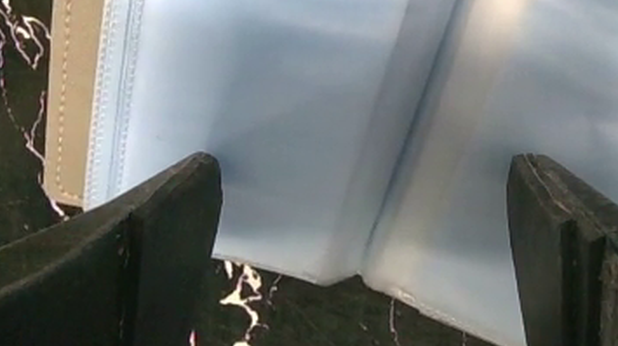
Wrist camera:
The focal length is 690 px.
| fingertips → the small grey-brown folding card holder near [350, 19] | 0.032 m. |
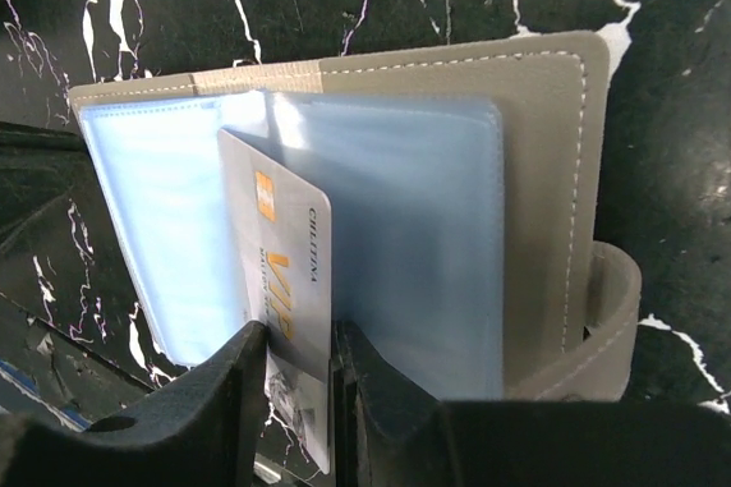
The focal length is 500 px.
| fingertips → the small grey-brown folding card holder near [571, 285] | 0.076 m. |
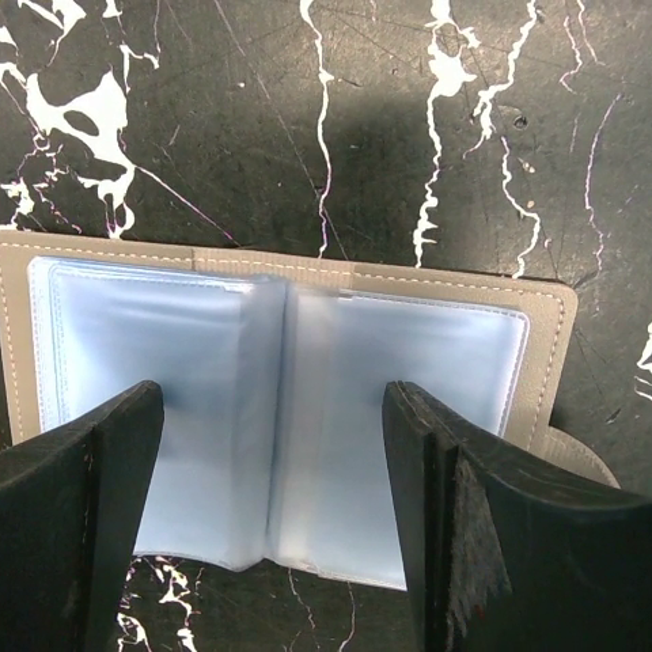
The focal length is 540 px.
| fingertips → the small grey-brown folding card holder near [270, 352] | 0.011 m. |
